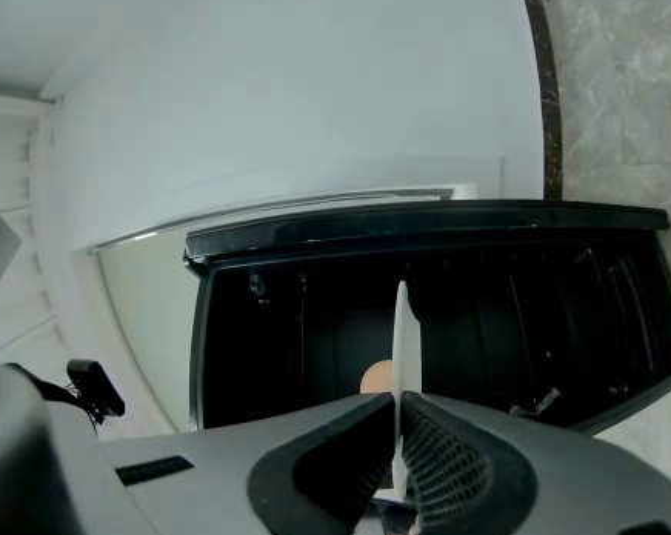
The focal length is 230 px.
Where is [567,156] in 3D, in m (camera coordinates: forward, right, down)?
(0.598, 0.912, -0.487)

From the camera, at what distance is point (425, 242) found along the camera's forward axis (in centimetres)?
36.5

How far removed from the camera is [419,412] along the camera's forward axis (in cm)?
8.3

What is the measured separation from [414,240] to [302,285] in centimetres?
25.5

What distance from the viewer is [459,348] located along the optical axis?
1.913 ft

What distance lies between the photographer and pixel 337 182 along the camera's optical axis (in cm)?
83.3

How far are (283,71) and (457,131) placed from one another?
2.272 ft

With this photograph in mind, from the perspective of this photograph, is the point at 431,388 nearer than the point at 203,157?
Yes

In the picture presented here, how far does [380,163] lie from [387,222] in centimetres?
53.1

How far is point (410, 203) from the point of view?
0.34 metres

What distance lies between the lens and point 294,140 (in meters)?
0.82

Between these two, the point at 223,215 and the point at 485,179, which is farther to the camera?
the point at 223,215

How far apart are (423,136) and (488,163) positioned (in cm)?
26.7

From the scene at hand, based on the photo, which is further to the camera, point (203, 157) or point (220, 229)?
point (203, 157)

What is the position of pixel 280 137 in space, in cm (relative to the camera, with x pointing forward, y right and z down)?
(82.8, -22.0, -48.0)

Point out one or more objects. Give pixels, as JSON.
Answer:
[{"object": "plate", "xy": [403, 345]}, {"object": "food", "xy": [377, 378]}]

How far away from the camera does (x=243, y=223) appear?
403 mm

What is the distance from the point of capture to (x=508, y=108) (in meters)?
0.62
